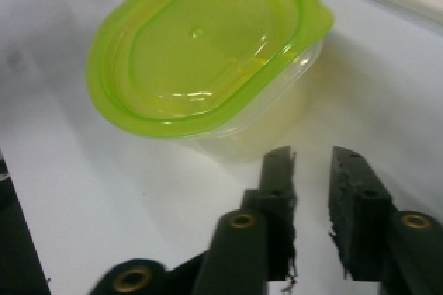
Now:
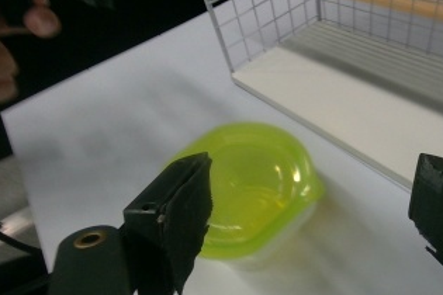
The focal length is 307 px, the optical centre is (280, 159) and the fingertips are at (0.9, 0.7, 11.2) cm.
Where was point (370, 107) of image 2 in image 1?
out of view
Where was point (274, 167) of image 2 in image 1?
[256, 14]
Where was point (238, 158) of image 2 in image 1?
[207, 0]
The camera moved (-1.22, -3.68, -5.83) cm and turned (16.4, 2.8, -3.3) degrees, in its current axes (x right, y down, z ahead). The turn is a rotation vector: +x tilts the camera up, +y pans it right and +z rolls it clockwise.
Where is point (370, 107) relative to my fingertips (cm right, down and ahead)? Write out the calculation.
In image 1: out of view, so can't triangulate
Depth ≈ 28.8 cm
Right of the camera = (x − centre x) × depth / focal length = (370 − 280) × 28.8 / 307 = 8.4 cm
Down from the camera = (y − centre y) × depth / focal length = (107 − 159) × 28.8 / 307 = -4.9 cm
Offset = (right, down, depth) − fingertips = (8.4, -4.9, 28.8) − (0.9, 0.7, 11.2) = (7.5, -5.6, 17.6) cm
Between the fingers? no
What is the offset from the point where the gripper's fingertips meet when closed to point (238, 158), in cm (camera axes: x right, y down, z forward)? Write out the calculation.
In image 1: (207, 0)
Lens distortion: small
Corrected for the turn = (207, 0) rotated by (-16.4, -2.8, 3.3) degrees = (205, 94)
Shift in y = 94 − 158 = -64 px
Pixels from centre = 94 − 159 = -65 px
Depth = (focal length × move down − pixels from centre × move ahead) / shift = (307 × (-3.68) − (-65) × (-5.83)) / (-64) = (-1129.76 − 378.95) / (-64) = -1508.71 / (-64) = 23.6 cm
Right of the camera = (x − centre x) × depth / focal length = (238 − 280) × 23.6 / 307 = -3.2 cm
Down from the camera = (y − centre y) × depth / focal length = (158 − 159) × 23.6 / 307 = -0.1 cm
Offset = (right, down, depth) − fingertips = (-3.2, -0.1, 23.6) − (0.9, 0.7, 11.2) = (-4.1, -0.8, 12.4) cm
Between the fingers? no
